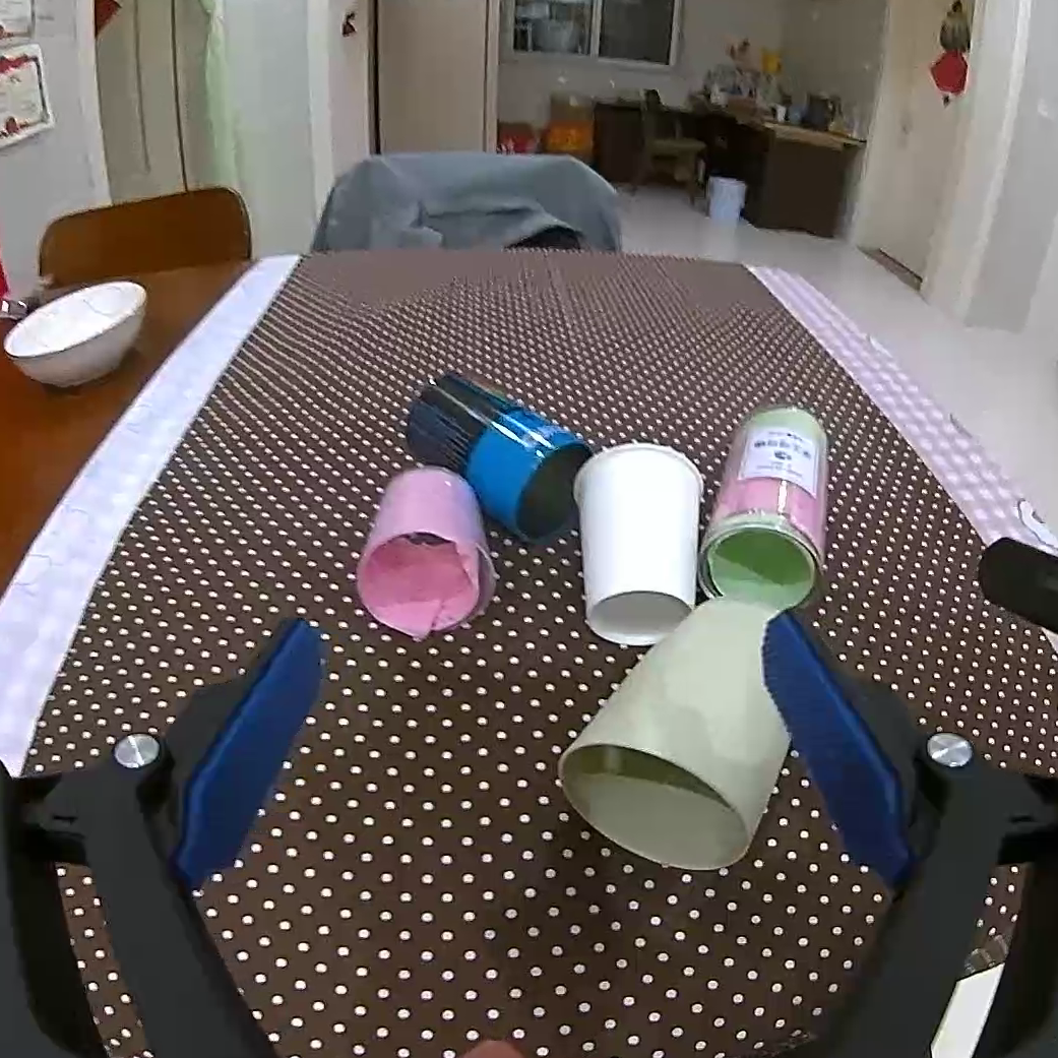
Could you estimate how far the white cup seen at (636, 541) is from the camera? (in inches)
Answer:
Maybe 11.7 inches.
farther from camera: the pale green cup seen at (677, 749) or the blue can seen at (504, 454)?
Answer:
That would be the blue can.
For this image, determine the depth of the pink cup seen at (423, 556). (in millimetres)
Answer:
Estimated at 304 millimetres.
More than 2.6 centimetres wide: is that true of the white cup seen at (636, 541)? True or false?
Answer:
True
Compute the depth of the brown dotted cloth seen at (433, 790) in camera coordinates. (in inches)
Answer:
Depth: 9.3 inches.
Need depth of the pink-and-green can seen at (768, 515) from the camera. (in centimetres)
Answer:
That's 29.9 centimetres.
